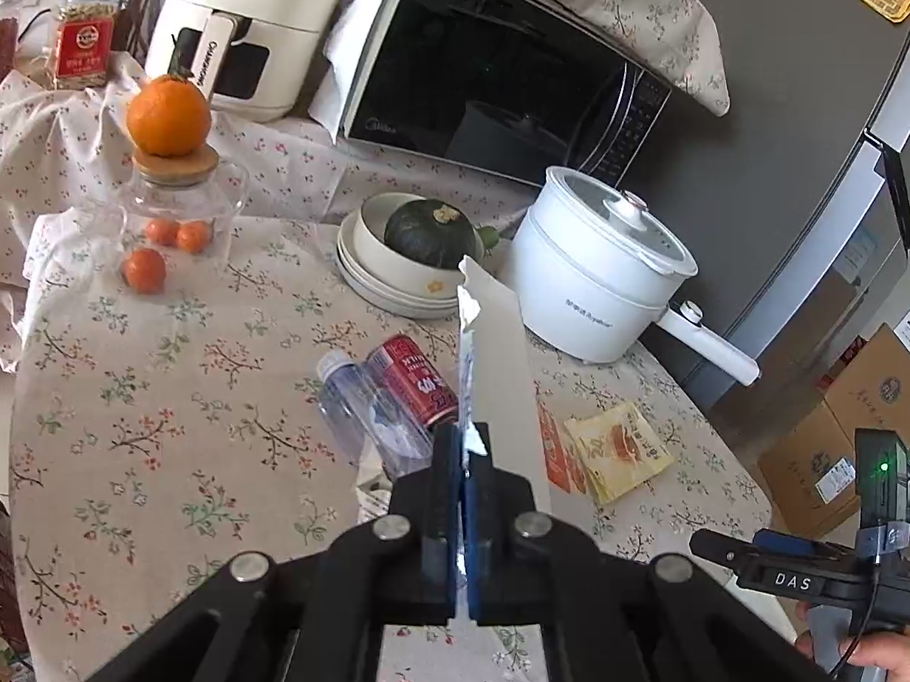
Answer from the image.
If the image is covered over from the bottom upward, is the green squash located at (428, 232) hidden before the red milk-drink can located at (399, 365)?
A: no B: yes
A

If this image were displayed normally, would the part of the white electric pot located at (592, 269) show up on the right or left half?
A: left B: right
B

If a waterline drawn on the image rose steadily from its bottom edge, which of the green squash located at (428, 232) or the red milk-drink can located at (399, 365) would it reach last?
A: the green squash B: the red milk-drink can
A

